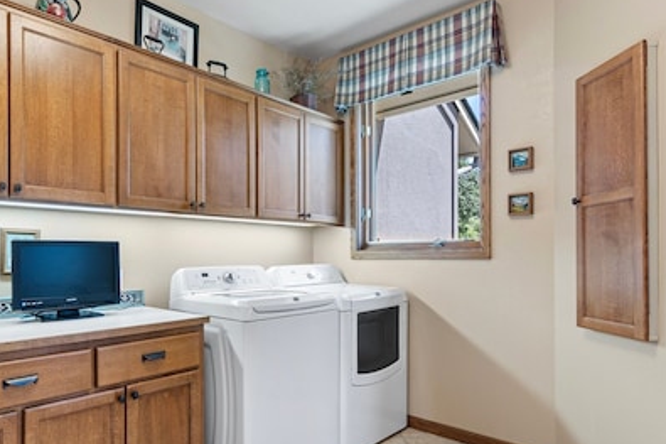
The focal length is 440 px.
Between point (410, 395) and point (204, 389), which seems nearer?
point (204, 389)

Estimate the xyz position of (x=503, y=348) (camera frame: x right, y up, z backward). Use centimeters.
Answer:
(99, -77, -271)

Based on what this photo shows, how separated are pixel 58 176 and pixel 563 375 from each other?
8.89ft

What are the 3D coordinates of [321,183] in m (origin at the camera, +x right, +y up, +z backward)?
(-0.11, 0.27, -3.27)

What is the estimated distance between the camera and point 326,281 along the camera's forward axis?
3.28 metres

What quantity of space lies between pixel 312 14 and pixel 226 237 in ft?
5.12

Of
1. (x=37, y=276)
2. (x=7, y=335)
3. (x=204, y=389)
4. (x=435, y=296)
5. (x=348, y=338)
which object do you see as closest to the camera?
(x=7, y=335)

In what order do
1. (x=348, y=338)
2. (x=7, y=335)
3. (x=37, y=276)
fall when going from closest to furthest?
(x=7, y=335) < (x=37, y=276) < (x=348, y=338)

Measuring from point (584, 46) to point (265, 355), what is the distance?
2.22 meters

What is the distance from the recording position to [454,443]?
280 cm

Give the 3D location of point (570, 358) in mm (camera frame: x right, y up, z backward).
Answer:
(1223, -731, -2431)

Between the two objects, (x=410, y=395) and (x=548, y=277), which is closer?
(x=548, y=277)

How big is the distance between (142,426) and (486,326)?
6.70 ft

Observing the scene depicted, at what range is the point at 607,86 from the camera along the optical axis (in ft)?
7.37

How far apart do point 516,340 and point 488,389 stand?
1.18ft

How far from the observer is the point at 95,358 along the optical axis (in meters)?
1.55

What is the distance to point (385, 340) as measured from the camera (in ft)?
9.30

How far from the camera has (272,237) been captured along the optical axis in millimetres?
3271

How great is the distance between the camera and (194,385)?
1902 millimetres

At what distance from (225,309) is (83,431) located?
764 mm

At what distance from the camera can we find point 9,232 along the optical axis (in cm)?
186

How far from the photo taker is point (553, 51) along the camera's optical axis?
2705 millimetres

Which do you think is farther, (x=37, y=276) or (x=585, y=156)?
(x=585, y=156)
